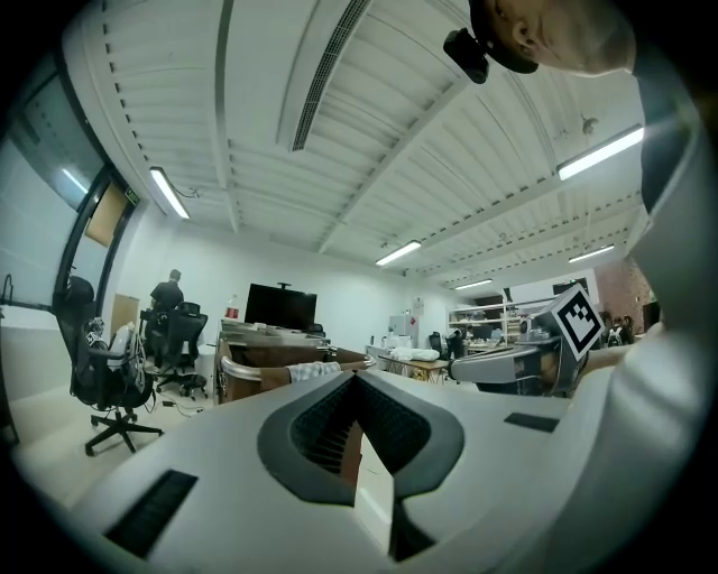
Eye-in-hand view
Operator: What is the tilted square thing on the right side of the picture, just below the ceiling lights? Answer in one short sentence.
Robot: It is a black-and-white square marker with a blocky pattern.
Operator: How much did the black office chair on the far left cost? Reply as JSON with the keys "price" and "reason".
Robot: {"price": null, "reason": "The photo doesn't show what the chair cost."}
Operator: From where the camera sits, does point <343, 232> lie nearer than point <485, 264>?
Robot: yes
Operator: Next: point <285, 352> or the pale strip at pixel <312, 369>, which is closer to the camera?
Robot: the pale strip at pixel <312, 369>
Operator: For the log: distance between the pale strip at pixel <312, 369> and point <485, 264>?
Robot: around 5.58 meters
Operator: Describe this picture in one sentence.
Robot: A fisheye view from a gripper shows a bright white workshop or office with office chairs, a dark screen, cluttered tables, a person standing in the background and part of another person's head at the top right.
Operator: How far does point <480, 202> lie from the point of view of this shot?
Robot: around 2.09 meters
